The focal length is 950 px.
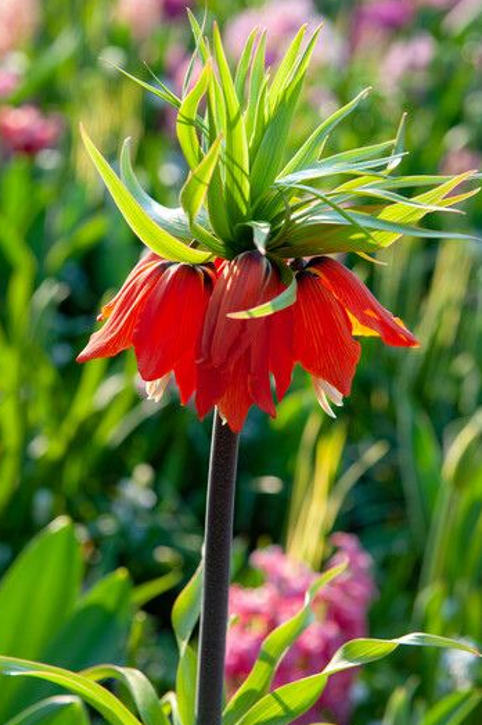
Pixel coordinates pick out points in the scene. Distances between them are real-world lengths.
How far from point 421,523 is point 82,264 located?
0.93 m

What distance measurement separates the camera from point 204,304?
485mm

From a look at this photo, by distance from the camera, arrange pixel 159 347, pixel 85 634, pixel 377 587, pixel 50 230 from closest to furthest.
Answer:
1. pixel 159 347
2. pixel 85 634
3. pixel 377 587
4. pixel 50 230

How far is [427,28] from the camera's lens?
416 cm

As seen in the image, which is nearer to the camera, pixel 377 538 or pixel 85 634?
pixel 85 634

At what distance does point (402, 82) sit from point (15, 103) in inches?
49.4

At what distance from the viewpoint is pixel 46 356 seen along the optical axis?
1405 millimetres

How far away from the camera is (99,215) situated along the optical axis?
1.85m

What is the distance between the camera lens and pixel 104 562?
111 centimetres

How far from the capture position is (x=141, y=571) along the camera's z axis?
1.29 metres

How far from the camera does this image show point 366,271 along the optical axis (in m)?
2.01

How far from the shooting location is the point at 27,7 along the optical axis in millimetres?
2559

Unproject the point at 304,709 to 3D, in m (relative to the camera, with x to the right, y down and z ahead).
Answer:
(0.04, 0.21, 0.58)

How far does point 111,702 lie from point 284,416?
894mm

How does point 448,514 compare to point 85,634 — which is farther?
point 448,514

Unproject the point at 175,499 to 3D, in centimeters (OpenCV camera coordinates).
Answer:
(-9, 20, 137)

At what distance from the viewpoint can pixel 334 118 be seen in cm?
52

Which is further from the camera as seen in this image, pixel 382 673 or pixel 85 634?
pixel 382 673

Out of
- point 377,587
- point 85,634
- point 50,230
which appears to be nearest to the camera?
point 85,634

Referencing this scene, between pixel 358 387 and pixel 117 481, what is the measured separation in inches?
21.2

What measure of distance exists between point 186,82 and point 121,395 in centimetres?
85

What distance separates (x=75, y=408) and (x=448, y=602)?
56 centimetres

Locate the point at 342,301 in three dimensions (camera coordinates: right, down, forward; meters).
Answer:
(0.05, -0.03, 0.50)
